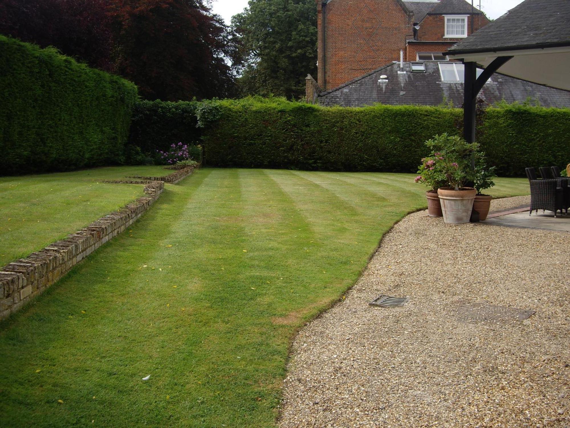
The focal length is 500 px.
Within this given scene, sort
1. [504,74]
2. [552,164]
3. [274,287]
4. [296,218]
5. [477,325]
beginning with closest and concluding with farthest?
1. [477,325]
2. [274,287]
3. [296,218]
4. [504,74]
5. [552,164]

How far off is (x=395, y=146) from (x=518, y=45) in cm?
1324

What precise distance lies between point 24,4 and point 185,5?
1363 cm

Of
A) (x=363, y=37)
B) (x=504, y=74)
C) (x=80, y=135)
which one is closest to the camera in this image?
(x=504, y=74)

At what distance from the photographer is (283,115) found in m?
23.0

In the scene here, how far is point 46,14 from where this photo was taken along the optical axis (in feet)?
58.5

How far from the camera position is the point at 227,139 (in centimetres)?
2303

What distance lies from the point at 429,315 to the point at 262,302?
1.86 metres

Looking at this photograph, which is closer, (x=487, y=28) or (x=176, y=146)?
(x=487, y=28)

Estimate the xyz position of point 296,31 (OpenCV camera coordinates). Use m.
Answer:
(1.04, -16.84, 46.56)

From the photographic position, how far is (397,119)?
75.5ft

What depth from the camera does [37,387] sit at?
377cm

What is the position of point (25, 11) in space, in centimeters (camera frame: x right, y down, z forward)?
(-884, -688, 1720)

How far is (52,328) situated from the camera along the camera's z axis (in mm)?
4711

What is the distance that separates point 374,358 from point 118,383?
2.18 m

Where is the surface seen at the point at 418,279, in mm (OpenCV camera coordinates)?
(1841, 902, 6957)

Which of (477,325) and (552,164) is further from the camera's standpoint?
(552,164)

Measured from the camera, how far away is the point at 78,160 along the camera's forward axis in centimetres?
1750

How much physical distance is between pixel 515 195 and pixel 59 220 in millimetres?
13427

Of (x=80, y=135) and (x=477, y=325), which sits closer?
(x=477, y=325)

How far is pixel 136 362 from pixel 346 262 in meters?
4.02

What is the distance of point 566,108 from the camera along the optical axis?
23.0 metres

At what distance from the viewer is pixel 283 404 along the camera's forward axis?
3809mm
